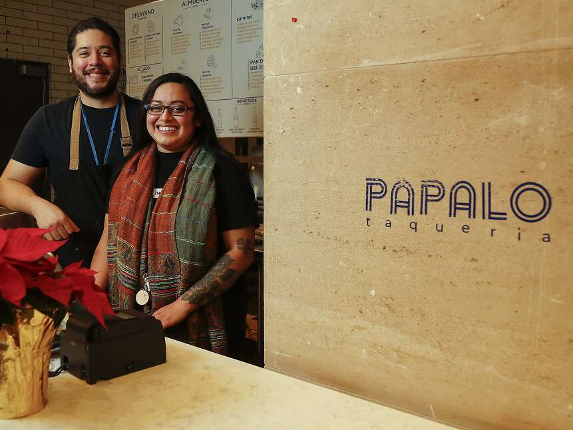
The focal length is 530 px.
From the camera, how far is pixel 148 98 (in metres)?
2.13

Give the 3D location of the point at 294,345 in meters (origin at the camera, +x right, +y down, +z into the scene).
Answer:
(0.02, 0.30, 1.21)

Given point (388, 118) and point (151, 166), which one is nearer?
point (388, 118)

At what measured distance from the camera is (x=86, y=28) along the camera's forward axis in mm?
2470

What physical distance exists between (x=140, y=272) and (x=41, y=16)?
16.7ft

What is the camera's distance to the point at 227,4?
2961mm

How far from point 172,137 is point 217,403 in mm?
1327

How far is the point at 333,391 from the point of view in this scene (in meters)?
1.03

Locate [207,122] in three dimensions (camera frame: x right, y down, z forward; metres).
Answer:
(-0.32, -0.38, 2.15)

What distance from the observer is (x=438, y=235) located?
992mm

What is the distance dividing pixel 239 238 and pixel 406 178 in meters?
1.12

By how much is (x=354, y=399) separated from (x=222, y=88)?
2.38 metres

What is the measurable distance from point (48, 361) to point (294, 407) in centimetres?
45

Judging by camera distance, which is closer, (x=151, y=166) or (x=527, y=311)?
(x=527, y=311)

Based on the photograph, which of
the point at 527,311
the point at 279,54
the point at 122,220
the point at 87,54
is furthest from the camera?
the point at 87,54

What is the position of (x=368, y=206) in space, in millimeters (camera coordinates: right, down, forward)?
(166, -17, 1077)

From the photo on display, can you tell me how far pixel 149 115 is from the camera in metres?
2.09

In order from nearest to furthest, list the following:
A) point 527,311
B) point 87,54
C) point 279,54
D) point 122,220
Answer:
point 527,311 → point 279,54 → point 122,220 → point 87,54

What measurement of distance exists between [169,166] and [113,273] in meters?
0.48

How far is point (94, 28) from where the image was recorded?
247 centimetres

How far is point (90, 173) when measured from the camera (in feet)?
7.93

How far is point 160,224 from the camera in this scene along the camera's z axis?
6.66ft

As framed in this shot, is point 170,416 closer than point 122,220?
Yes
